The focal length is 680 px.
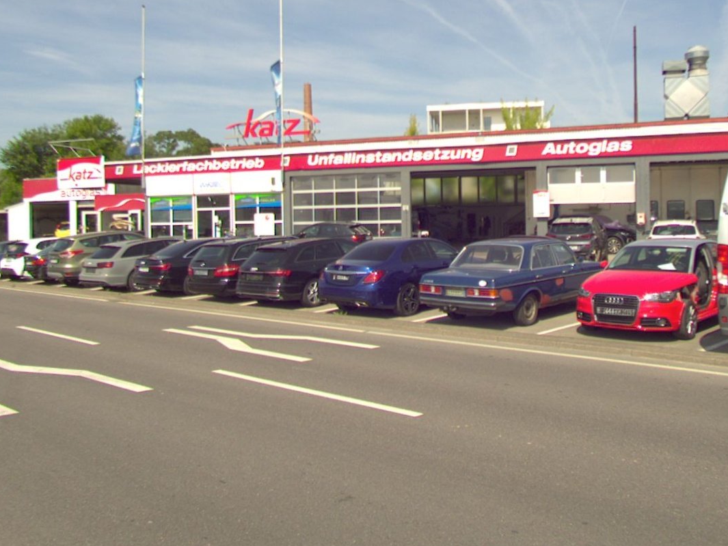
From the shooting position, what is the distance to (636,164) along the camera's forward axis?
25235 millimetres

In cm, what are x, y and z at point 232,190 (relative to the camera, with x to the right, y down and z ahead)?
(-609, -374, 3164)

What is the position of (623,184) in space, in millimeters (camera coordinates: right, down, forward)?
(9910, -3274, 25603)

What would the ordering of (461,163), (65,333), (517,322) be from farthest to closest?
(461,163)
(517,322)
(65,333)

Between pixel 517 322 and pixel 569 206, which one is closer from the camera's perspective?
pixel 517 322

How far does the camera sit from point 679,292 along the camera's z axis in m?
9.91

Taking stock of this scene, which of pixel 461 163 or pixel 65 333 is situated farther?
pixel 461 163

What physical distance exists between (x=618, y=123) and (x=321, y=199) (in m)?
14.7

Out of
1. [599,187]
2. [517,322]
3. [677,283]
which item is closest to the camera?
[677,283]

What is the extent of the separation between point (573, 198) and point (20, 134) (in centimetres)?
5342

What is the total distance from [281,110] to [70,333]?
21.0 m

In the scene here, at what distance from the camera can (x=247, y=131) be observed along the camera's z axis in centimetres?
3782

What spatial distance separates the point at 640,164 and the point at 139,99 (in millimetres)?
23331

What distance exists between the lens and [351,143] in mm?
35645

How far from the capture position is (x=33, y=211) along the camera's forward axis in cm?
5195

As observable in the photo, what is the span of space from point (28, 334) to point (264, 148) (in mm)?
27772

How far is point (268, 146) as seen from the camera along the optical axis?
37362 mm

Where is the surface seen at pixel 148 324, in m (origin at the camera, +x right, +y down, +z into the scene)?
(-3.65, 0.85, 11.85)

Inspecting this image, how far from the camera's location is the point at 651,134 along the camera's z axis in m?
24.8

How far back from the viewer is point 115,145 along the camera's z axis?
60561 millimetres

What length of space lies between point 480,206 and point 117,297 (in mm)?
31300

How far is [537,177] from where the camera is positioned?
87.0 ft

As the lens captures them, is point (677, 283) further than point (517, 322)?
No
